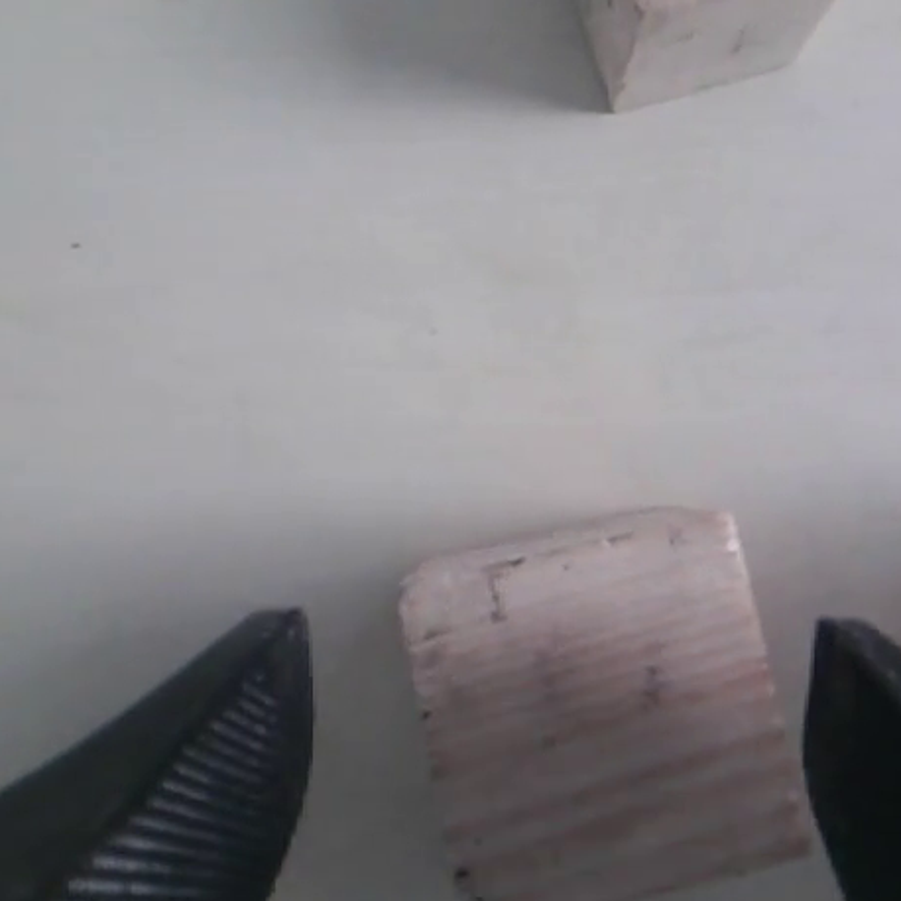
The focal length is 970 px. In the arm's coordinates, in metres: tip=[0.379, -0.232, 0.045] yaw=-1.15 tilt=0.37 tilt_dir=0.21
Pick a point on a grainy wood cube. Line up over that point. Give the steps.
Grainy wood cube: at (606, 709)
Where the gripper would land: (563, 652)
Error right in the image ≈ 0.007 m
Error up in the image ≈ -0.007 m
Image right, in the arm's axes = (cos(yaw), sin(yaw)) = (cos(-1.15), sin(-1.15)) = (0.408, -0.913)
Image up, in the arm's axes = (-sin(yaw), cos(yaw)) = (0.913, 0.408)
Move = error right * image right + error up * image up = 0.007 * (0.408, -0.913) + (-0.007) * (0.913, 0.408) = (-0.004, -0.009) m
Goal = tip + move = (0.379, -0.232) + (-0.004, -0.009) = (0.375, -0.241) m
Length of the move = sqrt((-0.004)^2 + (-0.009)^2) = 0.010 m
Lined up to begin with (within 0.02 m)? 0.010 < 0.02, so yes
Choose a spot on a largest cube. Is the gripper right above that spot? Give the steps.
Largest cube: at (701, 40)
Where the gripper would land: (563, 652)
Error right in the image ≈ 0.027 m
Error up in the image ≈ 0.100 m
Image right, in the arm's axes = (cos(yaw), sin(yaw)) = (cos(-1.15), sin(-1.15)) = (0.408, -0.913)
Image up, in the arm's axes = (-sin(yaw), cos(yaw)) = (0.913, 0.408)
Move = error right * image right + error up * image up = 0.027 * (0.408, -0.913) + 0.100 * (0.913, 0.408) = (0.102, 0.016) m
Goal = tip + move = (0.379, -0.232) + (0.102, 0.016) = (0.481, -0.216) m
Length of the move = sqrt(0.102^2 + 0.016^2) = 0.103 m
Lined up (within 0.02 m)? 0.103 >= 0.02, so no
